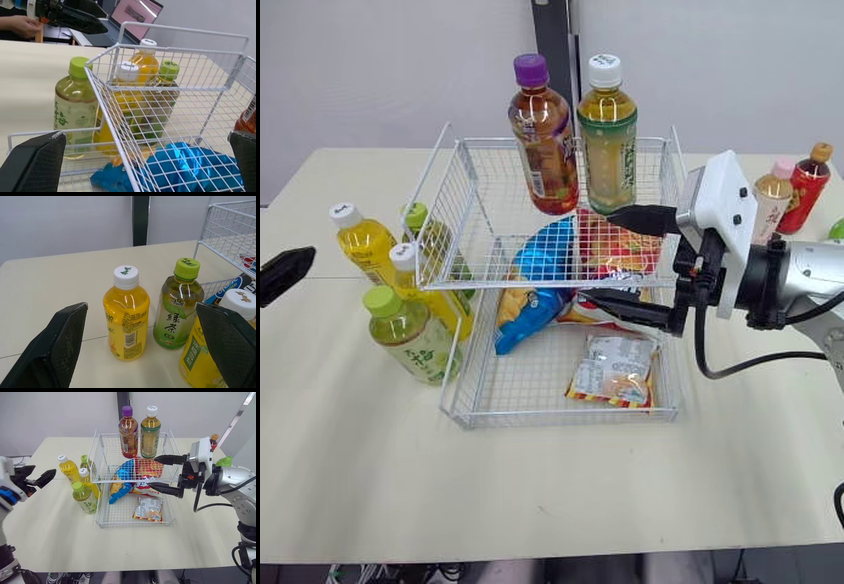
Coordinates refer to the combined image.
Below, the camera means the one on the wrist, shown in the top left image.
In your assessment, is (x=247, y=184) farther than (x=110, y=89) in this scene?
No

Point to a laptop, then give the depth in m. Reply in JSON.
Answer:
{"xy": [135, 10], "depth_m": 1.186}

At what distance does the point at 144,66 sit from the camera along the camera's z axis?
349 mm

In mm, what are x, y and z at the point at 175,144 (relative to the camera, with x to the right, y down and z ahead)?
(53, 55, 268)

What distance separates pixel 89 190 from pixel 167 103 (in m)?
0.169

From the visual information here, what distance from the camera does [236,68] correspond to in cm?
31.8

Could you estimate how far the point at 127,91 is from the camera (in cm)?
31.0

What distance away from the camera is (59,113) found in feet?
1.049

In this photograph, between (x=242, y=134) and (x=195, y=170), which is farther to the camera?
(x=195, y=170)

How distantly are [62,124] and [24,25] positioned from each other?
0.787 m

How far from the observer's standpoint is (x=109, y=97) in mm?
243

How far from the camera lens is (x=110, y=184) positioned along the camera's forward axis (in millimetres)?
270

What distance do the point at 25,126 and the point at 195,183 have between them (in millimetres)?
284

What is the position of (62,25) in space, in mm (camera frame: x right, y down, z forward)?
(-95, -102, 361)

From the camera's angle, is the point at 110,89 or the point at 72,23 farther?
the point at 72,23

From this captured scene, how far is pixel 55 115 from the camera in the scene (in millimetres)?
328

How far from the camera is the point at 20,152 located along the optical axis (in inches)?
2.82

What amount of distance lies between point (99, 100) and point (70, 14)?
0.197 metres
